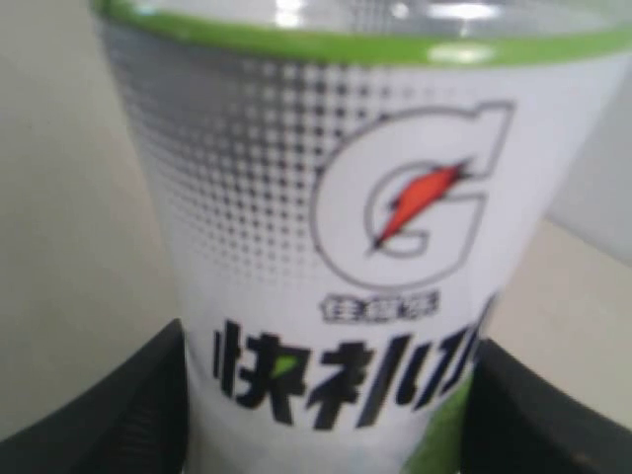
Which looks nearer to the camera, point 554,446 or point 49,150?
point 554,446

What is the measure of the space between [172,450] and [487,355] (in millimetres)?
64

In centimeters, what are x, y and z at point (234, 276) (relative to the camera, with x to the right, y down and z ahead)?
(-1.1, 0.8, 6.7)

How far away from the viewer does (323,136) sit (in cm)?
5.5

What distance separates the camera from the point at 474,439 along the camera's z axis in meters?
0.094

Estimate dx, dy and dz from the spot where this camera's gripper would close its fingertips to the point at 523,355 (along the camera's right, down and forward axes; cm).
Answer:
(9.6, 3.0, 10.8)

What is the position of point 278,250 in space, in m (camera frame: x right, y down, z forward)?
(-0.005, 0.004, 0.062)

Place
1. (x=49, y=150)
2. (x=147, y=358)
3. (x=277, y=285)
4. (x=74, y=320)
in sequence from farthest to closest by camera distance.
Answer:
(x=49, y=150) > (x=74, y=320) > (x=147, y=358) > (x=277, y=285)

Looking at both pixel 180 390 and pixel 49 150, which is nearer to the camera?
pixel 180 390

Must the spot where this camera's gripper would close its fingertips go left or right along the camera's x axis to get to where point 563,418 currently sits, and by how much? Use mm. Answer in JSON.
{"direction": "right", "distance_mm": 36}

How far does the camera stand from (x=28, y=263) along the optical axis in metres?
0.225

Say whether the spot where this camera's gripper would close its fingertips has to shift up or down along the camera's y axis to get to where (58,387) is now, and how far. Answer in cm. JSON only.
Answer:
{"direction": "down", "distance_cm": 2.8}

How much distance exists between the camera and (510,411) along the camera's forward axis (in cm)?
7.9

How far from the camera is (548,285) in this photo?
10.62 inches

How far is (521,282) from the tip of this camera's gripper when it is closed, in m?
0.186

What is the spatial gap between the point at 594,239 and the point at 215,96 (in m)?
0.308

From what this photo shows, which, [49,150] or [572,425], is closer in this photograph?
[572,425]

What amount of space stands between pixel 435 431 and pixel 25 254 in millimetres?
213

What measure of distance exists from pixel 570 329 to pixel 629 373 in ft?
0.101

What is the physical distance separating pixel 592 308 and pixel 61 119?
13.39 inches

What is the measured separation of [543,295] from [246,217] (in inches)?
9.58

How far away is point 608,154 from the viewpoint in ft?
0.917

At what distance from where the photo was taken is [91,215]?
0.842 ft

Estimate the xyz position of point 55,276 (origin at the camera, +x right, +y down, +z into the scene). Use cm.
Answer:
(-11.7, 2.6, 22.2)

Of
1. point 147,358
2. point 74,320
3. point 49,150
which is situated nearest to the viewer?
point 147,358

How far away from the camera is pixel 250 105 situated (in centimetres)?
5.5

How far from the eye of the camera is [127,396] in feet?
0.267
